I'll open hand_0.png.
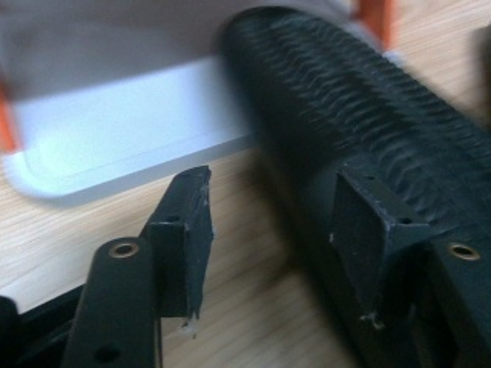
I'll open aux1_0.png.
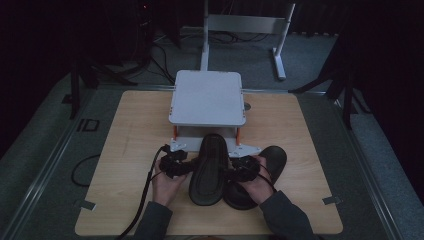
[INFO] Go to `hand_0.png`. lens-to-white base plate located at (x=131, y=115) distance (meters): 0.173
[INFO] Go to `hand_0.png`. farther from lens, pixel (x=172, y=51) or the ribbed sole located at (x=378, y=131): pixel (x=172, y=51)
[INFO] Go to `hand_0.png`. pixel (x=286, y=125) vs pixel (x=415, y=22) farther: pixel (x=415, y=22)
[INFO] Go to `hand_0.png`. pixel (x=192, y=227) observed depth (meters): 0.078
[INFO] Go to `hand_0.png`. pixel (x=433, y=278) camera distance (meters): 0.065
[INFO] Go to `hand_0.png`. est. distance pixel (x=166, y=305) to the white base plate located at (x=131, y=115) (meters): 0.123
